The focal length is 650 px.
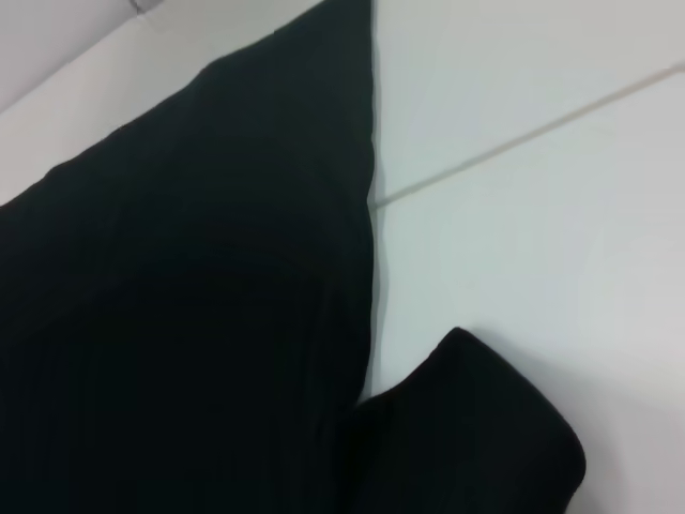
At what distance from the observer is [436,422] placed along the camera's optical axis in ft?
0.884

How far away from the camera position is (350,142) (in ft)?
1.382

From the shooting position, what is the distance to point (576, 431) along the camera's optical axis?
23.8 cm

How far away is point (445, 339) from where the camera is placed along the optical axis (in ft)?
0.953

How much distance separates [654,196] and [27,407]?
0.419 m

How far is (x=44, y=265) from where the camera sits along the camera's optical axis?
58.8 centimetres

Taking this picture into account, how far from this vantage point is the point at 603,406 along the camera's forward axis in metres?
0.237

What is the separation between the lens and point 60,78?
96.9 centimetres

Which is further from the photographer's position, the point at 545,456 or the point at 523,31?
the point at 523,31

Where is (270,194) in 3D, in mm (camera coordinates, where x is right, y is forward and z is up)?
(-53, 439, 44)

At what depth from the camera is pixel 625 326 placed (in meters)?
0.249

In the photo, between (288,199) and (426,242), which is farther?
(288,199)

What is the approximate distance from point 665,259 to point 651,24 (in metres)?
0.148

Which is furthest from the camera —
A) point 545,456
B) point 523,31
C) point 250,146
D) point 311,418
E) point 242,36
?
point 242,36

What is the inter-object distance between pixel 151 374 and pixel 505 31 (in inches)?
11.97

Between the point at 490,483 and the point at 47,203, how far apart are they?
1.911 ft

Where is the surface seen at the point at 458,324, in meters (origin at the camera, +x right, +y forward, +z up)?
(0.050, 0.294, -0.030)

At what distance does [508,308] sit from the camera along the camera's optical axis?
0.931 ft

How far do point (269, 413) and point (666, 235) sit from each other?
19.8 centimetres

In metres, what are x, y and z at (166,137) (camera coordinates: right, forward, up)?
(-0.164, 0.585, 0.109)

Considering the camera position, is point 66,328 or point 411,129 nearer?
point 411,129

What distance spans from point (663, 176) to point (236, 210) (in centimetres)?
27.3

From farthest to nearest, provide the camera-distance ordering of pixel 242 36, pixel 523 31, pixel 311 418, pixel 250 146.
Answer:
1. pixel 242 36
2. pixel 250 146
3. pixel 523 31
4. pixel 311 418
